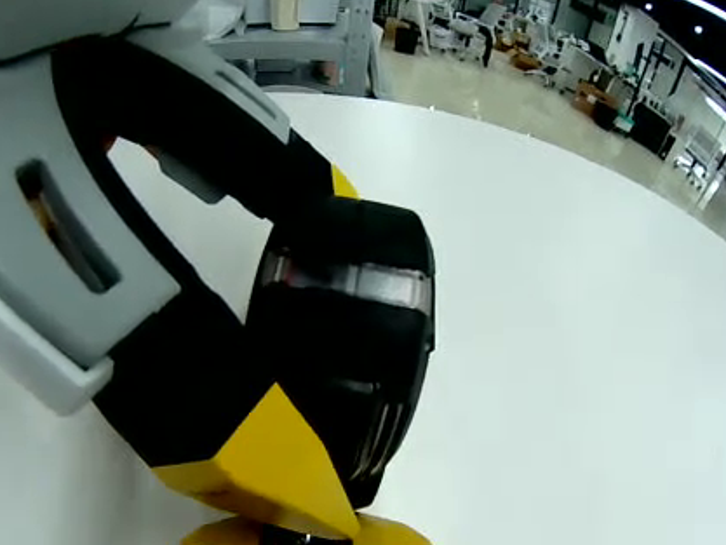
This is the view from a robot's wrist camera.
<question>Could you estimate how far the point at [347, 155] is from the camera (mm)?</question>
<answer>Approximately 275 millimetres.</answer>
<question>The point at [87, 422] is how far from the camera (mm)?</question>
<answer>That's 116 millimetres.</answer>
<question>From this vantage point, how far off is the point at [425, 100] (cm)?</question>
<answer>252.8 centimetres.</answer>
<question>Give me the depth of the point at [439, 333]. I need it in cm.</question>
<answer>Maybe 17.5 centimetres.</answer>
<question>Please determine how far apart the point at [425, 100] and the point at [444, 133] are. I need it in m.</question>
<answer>I'd say 2.520 metres.</answer>
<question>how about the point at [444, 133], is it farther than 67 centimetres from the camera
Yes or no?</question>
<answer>No.</answer>
